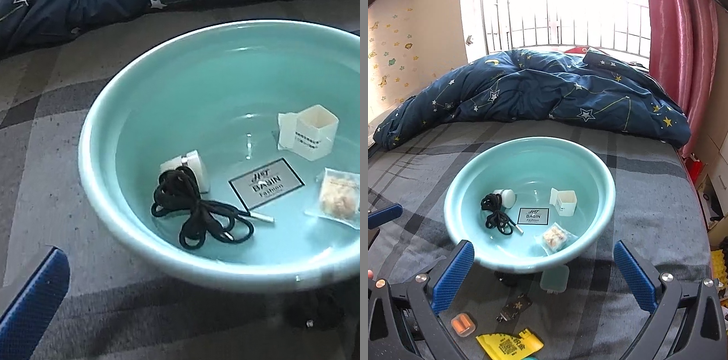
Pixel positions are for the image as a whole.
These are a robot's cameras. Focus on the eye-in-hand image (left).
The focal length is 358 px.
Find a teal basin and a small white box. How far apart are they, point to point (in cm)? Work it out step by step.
Teal basin: pixel (117, 116), depth ~ 28.9 cm
Small white box: pixel (309, 131), depth ~ 31.7 cm
Gap in the image plane ~ 16.7 cm
Depth gap = 31.7 - 28.9 = 2.8 cm
Distance = sqrt(gap in the image plane**2 + depth gap**2) = sqrt(16.7**2 + 2.8**2) = 16.9 cm
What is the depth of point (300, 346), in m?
0.213
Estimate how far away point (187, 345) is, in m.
0.222
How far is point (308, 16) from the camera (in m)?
0.543
